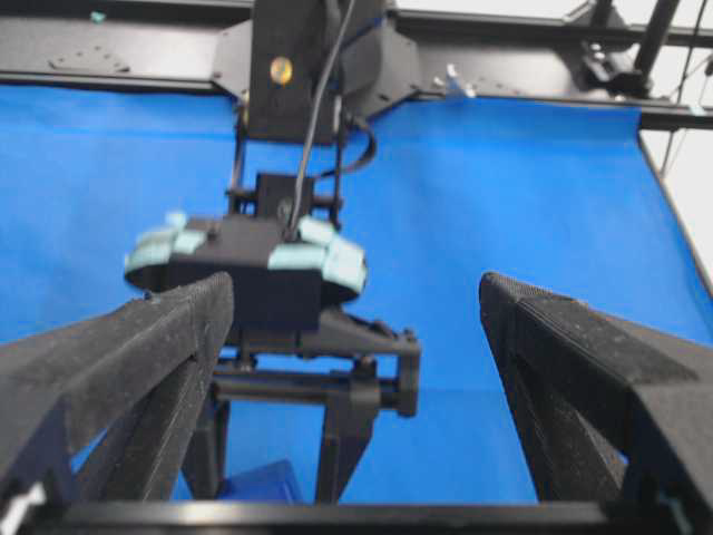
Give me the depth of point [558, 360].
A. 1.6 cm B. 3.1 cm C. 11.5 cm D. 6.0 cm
C
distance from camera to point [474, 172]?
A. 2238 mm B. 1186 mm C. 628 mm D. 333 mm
C
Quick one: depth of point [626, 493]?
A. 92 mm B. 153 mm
A
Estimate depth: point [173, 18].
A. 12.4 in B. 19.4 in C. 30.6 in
C
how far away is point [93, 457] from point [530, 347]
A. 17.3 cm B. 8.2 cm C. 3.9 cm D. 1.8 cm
B
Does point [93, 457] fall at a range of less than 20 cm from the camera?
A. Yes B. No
A
